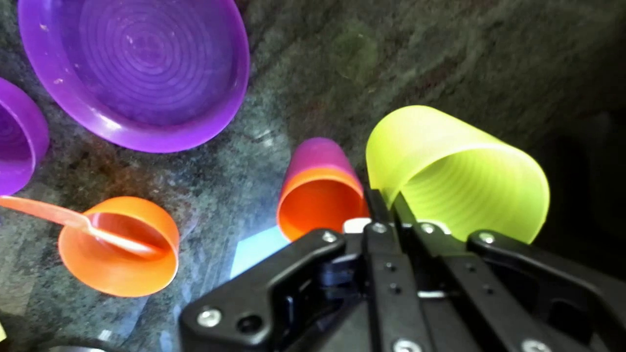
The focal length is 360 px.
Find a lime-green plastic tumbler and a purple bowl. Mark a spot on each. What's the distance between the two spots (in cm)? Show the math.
Lime-green plastic tumbler: pixel (470, 182), depth: about 21.3 cm
Purple bowl: pixel (140, 61), depth: about 32.5 cm
Difference across the image: about 27.3 cm
Depth difference = 32.5 - 21.3 = 11.2 cm
Distance = sqrt(difference across the image^2 + depth difference^2) = sqrt(27.3^2 + 11.2^2) = 29.5 cm
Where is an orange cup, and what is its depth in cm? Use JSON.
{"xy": [120, 274], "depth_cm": 42.2}
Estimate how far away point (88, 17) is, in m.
0.306
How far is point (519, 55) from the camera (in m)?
0.339
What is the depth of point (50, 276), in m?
0.455
